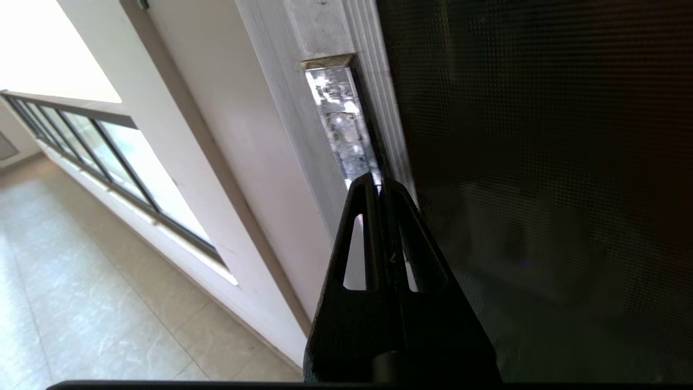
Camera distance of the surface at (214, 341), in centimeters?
Around 186.4 centimeters.
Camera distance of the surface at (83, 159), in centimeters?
Around 314.2 centimeters.
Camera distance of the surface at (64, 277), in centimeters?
Around 280.1 centimeters.
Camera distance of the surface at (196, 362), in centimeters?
Around 178.9 centimeters.
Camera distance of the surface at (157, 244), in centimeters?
Around 247.2 centimeters.
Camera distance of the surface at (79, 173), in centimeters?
Around 349.0 centimeters.
